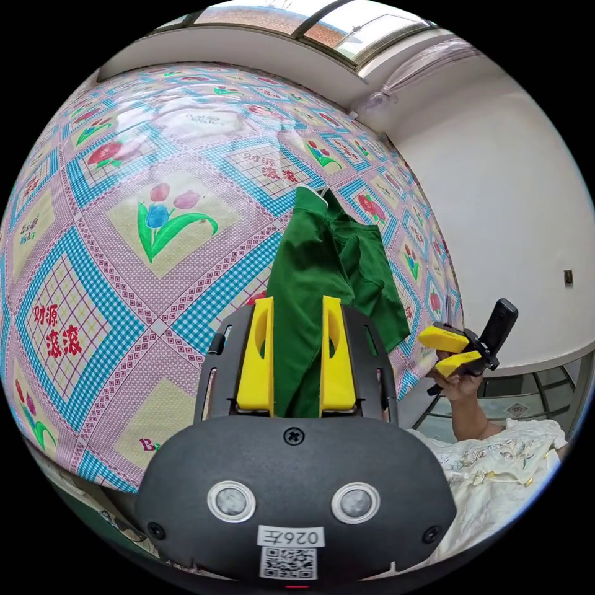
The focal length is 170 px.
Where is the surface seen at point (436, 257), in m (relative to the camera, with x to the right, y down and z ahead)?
(0.899, -0.301, 0.923)

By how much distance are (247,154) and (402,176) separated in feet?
4.664

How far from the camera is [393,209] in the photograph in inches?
27.41

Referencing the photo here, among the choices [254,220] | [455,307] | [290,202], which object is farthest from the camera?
[455,307]

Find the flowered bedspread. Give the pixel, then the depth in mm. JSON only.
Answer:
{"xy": [154, 217], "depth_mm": 210}

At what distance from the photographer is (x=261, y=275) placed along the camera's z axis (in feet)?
0.957

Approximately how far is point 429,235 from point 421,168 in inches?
32.74

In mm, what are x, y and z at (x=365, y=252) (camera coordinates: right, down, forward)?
(180, -138, 448)

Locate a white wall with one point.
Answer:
[515,186]

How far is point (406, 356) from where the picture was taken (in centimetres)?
50.1

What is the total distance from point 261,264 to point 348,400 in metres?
0.271

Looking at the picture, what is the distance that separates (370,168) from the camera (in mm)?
714

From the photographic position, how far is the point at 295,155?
424 millimetres

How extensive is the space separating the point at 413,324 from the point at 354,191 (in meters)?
0.532

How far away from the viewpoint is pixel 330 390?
0.068 metres

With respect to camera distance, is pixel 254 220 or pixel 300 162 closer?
pixel 254 220

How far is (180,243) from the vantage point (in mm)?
231

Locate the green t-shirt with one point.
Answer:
[322, 265]

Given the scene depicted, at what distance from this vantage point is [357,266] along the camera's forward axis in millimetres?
397

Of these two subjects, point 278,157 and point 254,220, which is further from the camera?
point 278,157
